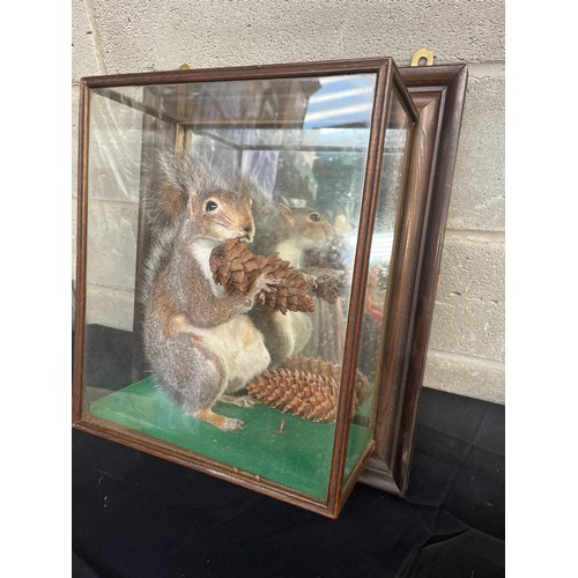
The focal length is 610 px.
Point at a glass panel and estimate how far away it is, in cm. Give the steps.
Position in the image: (192, 289)
Endpoints: (223, 462), (230, 84)
Span in the image = sqrt((230 - 223)**2 + (462 - 84)**2) = 378 px
Physical span ~ 34.5 cm
Depth = focal length * physical span / span in the image = 610 * 34.5 / 378 = 55.7 cm
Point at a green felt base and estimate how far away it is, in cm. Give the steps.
Position in the image: (239, 446)
Endpoints: (94, 402), (355, 465)
Span in the image = sqrt((355 - 94)**2 + (465 - 402)**2) = 268 px
Physical span ~ 24.6 cm
Depth = focal length * physical span / span in the image = 610 * 24.6 / 268 = 56.0 cm
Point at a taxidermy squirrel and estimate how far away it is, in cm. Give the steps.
Position in the image: (190, 294)
Endpoints: (185, 155), (213, 423)
Span in the image = sqrt((213 - 185)**2 + (423 - 155)**2) = 269 px
Physical span ~ 25.0 cm
Depth = focal length * physical span / span in the image = 610 * 25.0 / 269 = 56.7 cm
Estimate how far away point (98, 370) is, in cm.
62.5
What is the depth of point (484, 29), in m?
0.591
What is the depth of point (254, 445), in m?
0.559
